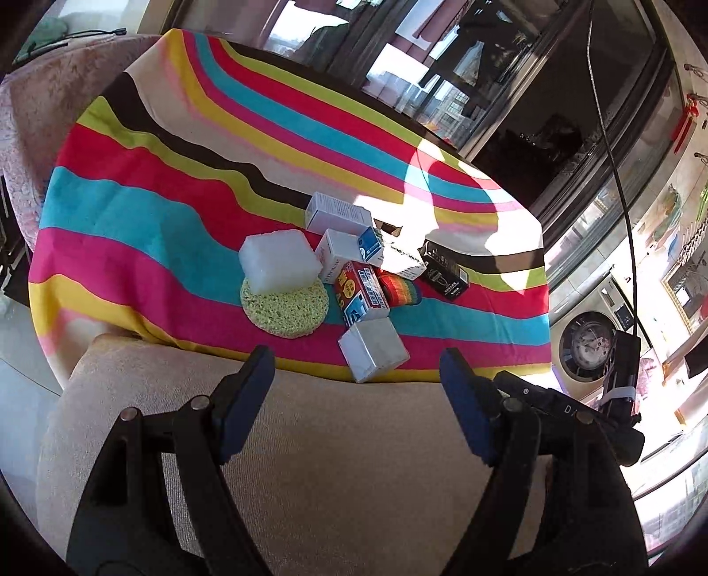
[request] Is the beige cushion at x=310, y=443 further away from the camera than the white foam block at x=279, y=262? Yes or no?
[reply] No.
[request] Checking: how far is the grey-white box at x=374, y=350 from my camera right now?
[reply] ~20.6 centimeters.
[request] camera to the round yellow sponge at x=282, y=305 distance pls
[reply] ~21.1 centimeters.
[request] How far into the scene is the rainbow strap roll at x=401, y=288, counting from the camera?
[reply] ~27.7 centimeters.
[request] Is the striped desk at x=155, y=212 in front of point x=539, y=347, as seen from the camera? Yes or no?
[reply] Yes.
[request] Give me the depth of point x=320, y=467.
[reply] ~14.0 centimeters.
